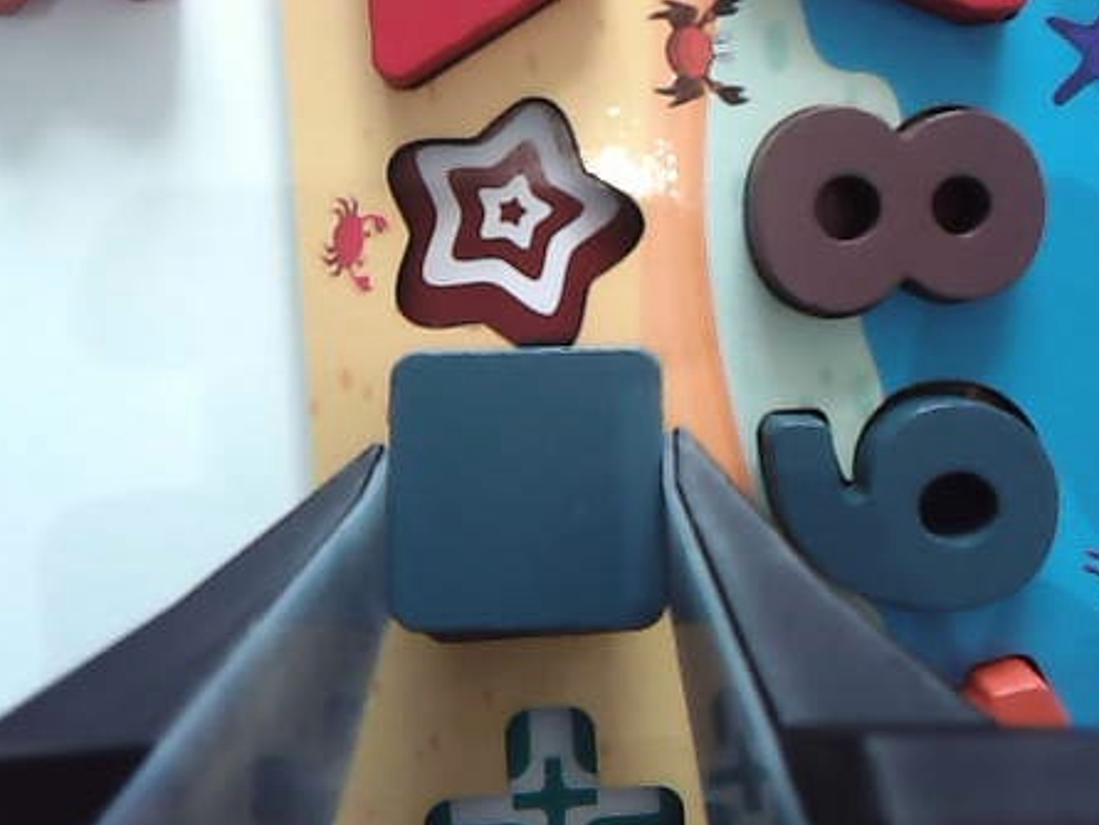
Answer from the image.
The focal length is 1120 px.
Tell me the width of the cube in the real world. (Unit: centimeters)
Approx. 2.8 centimeters
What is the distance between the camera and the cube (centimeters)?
Approx. 11.4 centimeters
